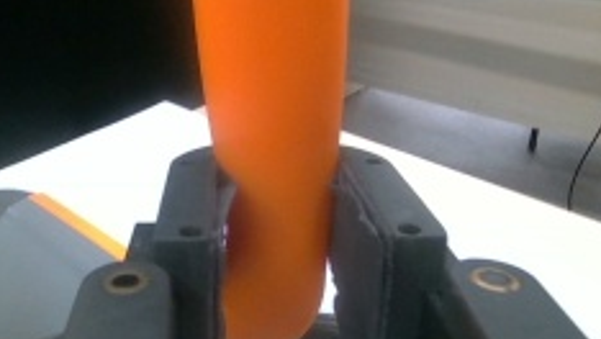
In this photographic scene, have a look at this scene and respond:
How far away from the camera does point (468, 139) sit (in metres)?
1.91

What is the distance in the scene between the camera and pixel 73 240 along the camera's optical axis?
37.6 cm

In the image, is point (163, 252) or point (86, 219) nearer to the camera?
point (163, 252)

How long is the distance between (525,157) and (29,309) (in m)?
1.70

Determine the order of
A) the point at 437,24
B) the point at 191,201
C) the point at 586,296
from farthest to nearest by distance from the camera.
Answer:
1. the point at 437,24
2. the point at 586,296
3. the point at 191,201

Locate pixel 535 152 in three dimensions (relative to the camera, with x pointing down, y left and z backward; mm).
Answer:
(-53, -711, -1821)

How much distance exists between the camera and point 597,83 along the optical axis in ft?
4.30

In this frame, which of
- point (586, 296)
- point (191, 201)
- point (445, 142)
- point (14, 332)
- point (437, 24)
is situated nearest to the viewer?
point (191, 201)

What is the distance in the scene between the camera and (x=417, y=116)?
2.06m

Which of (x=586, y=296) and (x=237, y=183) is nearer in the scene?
(x=237, y=183)

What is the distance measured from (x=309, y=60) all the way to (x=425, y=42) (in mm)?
1506

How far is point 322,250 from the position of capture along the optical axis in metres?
0.10

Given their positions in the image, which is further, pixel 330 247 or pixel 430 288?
pixel 330 247

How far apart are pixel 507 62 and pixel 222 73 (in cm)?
143.8

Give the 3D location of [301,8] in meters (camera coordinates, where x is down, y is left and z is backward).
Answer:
(-0.023, 0.000, -0.080)

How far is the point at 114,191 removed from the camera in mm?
444

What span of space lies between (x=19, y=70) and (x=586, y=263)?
752 millimetres

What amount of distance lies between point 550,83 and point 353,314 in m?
1.42

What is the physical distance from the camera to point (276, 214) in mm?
94

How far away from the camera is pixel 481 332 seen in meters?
0.06

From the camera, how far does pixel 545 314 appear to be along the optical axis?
6.6cm

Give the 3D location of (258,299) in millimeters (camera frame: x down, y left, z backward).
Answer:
(23, 8, -99)

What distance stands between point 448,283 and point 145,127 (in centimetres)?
50.6
